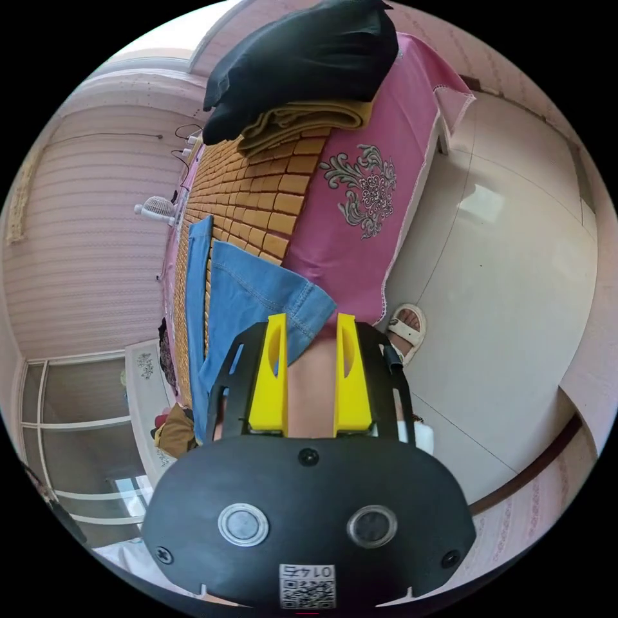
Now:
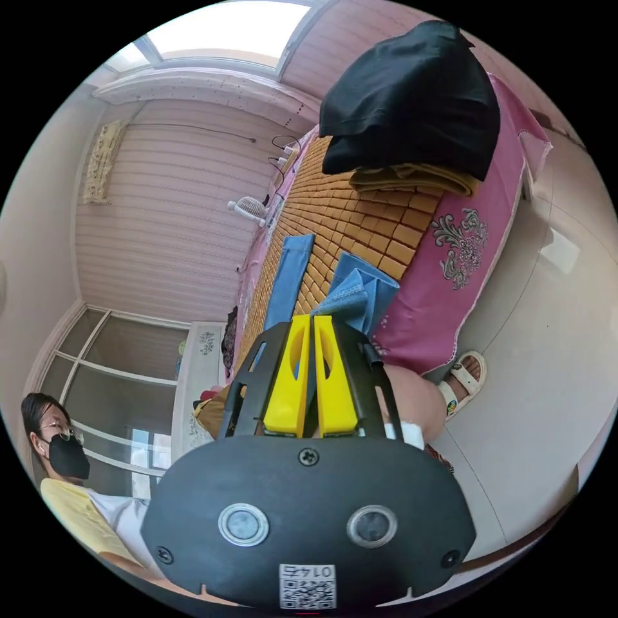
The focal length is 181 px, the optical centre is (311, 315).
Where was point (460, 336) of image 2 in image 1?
[387, 290]
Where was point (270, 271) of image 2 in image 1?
[182, 269]
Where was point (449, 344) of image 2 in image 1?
[376, 300]
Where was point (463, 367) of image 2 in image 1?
[399, 321]
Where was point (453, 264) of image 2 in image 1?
[356, 207]
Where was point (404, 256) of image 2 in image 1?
[293, 206]
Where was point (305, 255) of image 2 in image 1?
[206, 240]
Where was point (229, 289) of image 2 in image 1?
[152, 301]
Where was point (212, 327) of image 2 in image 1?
[146, 347]
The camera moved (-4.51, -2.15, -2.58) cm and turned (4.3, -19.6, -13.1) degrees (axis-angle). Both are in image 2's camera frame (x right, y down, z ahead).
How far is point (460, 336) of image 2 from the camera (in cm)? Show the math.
Same point in image 1: (387, 290)
Lens distortion: too large to triangulate
Estimated depth ~ 44.5 cm
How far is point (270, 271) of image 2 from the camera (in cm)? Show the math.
Same point in image 1: (182, 269)
Lens distortion: too large to triangulate
Estimated depth ~ 69.3 cm
